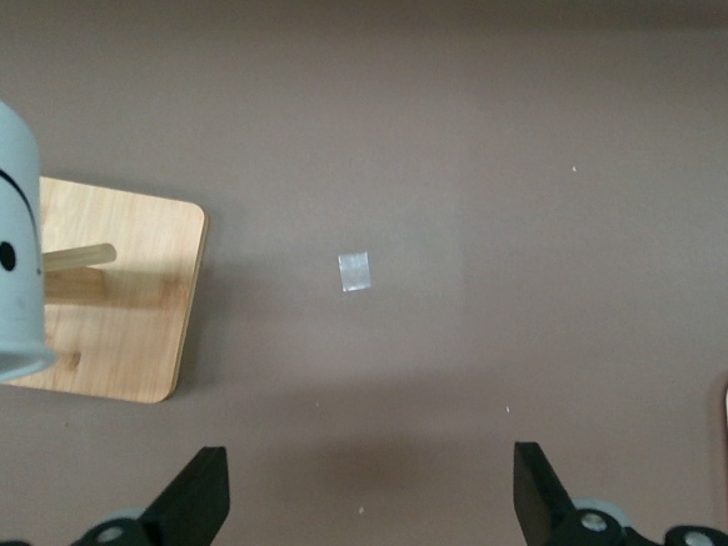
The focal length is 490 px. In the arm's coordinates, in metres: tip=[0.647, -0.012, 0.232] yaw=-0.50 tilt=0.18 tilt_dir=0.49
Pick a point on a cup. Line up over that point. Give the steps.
Cup: at (15, 254)
Where the gripper would land: (364, 366)
Gap right in the picture ≈ -0.109 m
Gap up in the picture ≈ 0.069 m
Picture right, in the arm's axes = (cos(yaw), sin(yaw)) = (cos(-0.50), sin(-0.50)) = (0.878, -0.479)
Picture up, in the arm's axes = (-sin(yaw), cos(yaw)) = (0.479, 0.878)
Move = gap right * picture right + gap up * picture up = -0.109 * (0.878, -0.479) + 0.069 * (0.479, 0.878) = (-0.063, 0.113) m
New position = tip + move = (0.647, -0.012) + (-0.063, 0.113) = (0.584, 0.101) m
Length of the move = sqrt((-0.063)^2 + 0.113^2) = 0.129 m
Lined up before moving (within 0.02 m)? 0.129 >= 0.02, so no
